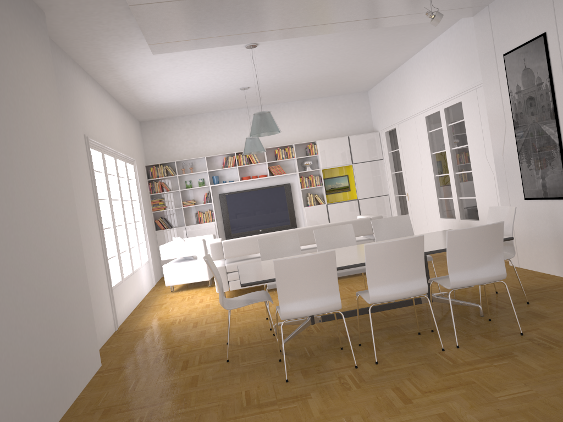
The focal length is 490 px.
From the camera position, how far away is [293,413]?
10.2ft

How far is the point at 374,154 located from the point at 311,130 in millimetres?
1561

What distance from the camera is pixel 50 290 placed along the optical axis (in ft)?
12.5

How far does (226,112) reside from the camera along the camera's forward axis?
36.9ft

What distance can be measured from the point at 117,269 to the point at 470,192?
5.45 meters

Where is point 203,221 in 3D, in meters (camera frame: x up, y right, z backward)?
(-0.47, -1.75, -10.86)

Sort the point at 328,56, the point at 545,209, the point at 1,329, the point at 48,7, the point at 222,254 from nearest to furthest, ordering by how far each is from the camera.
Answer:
the point at 1,329, the point at 48,7, the point at 545,209, the point at 222,254, the point at 328,56

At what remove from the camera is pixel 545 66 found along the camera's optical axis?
5.17m

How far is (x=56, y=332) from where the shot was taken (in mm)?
3801

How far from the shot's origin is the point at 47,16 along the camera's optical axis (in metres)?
4.84

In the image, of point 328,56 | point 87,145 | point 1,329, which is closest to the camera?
point 1,329

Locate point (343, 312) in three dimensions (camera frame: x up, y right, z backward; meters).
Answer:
(-1.08, 0.60, -4.69)

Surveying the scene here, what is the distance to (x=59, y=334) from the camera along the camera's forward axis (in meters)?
3.84

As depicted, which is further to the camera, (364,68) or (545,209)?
(364,68)

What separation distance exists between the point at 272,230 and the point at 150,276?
3098 mm

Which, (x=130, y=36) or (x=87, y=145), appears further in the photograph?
(x=87, y=145)

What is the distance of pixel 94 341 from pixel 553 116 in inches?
206

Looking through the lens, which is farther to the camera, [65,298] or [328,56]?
[328,56]

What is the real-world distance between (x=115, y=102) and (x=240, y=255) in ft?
12.2

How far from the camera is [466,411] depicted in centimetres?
281

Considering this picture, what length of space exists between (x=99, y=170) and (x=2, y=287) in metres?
4.04

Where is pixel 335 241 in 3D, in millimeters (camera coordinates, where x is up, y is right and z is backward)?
(-476, 634, -5703)

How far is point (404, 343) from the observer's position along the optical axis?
13.5 ft
